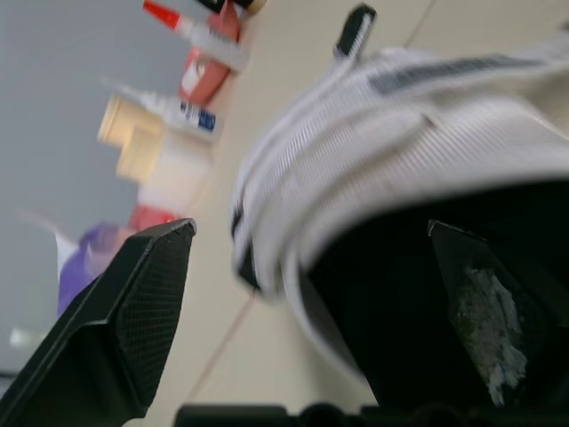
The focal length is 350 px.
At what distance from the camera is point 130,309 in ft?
0.207

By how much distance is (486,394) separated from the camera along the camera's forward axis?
8.0cm

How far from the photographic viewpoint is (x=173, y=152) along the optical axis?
1.358 ft

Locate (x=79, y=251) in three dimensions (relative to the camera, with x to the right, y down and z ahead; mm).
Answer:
(-247, 40, 419)

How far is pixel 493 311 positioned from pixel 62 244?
18.17 inches

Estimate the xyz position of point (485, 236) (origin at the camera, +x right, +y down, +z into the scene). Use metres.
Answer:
(0.044, 0.004, 0.075)

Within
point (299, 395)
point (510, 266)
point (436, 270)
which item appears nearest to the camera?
point (510, 266)

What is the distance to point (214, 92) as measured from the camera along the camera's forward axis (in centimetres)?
54.1

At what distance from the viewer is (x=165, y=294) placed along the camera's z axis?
8.0 cm

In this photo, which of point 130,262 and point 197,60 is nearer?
point 130,262

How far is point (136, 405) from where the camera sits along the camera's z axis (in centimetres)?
6.7

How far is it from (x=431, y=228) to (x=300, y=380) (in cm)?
11.1

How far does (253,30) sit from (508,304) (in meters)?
0.515

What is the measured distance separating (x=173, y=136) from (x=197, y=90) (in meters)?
0.143

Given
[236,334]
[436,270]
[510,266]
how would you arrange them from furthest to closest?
[236,334], [436,270], [510,266]

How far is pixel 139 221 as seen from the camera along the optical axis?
0.466 meters

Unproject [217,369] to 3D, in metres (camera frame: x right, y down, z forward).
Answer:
(-0.046, 0.106, 0.242)

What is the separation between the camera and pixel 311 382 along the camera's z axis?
0.158m

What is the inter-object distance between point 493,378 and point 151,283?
0.239 feet

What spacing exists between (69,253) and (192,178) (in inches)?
6.78

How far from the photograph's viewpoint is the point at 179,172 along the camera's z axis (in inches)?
16.40

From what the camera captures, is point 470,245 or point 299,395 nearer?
point 470,245

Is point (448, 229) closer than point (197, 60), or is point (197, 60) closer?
point (448, 229)
